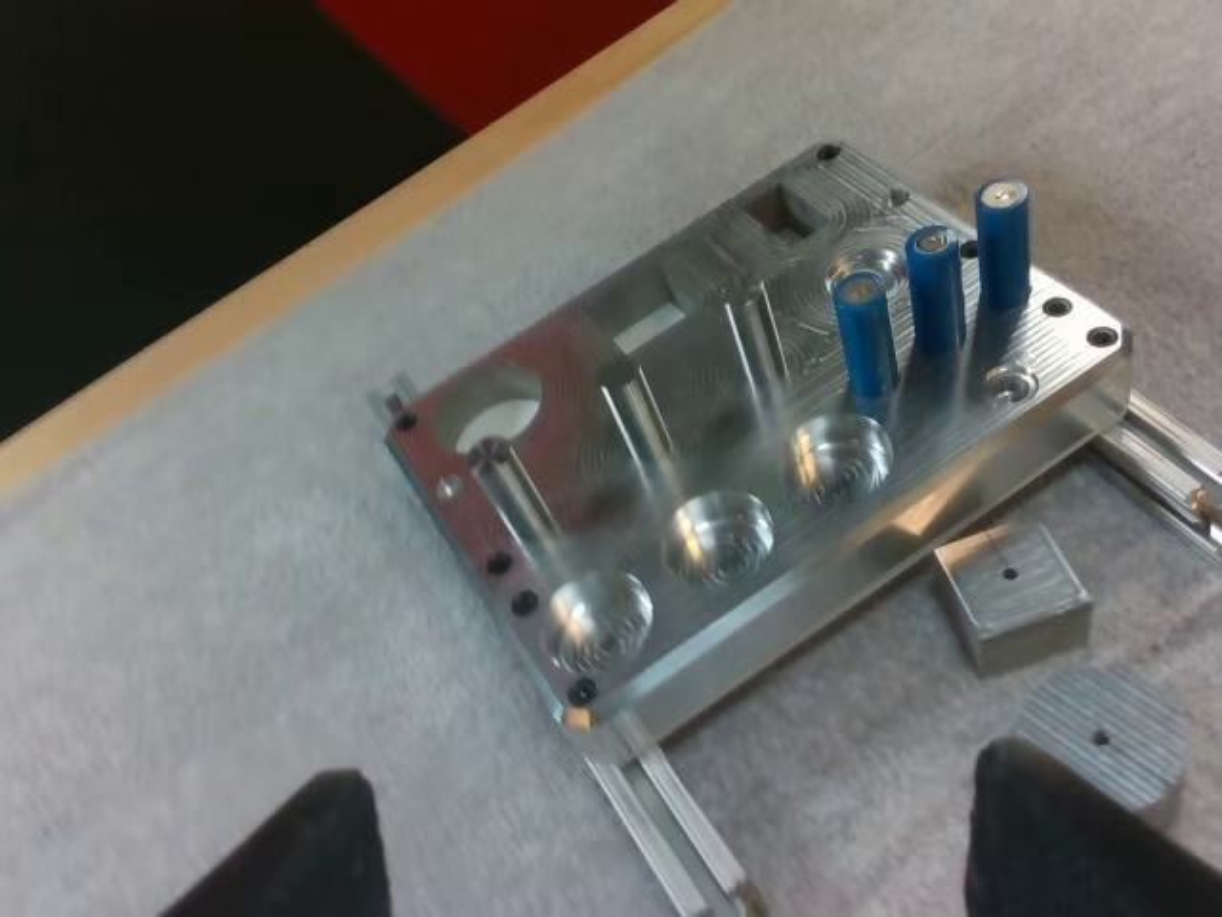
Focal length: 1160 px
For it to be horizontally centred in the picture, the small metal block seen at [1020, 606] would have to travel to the left.
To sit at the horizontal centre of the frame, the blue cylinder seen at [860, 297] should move left.
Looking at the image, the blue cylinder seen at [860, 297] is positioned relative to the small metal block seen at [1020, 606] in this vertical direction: up.
